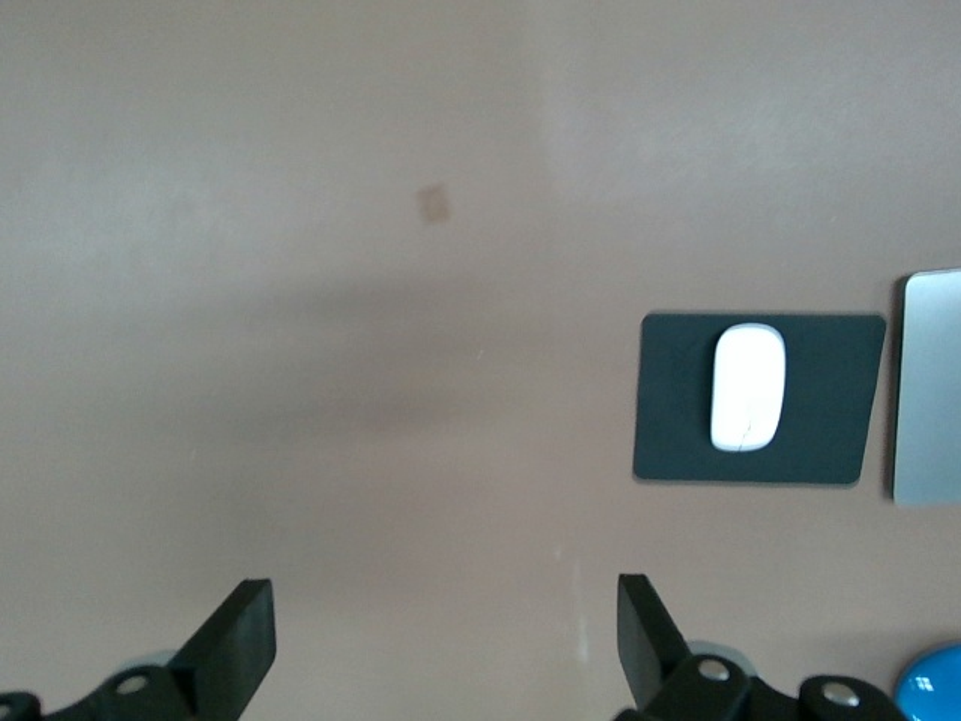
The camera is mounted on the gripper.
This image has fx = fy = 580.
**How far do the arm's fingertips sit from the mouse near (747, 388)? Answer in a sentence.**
It measures 41.6 cm.

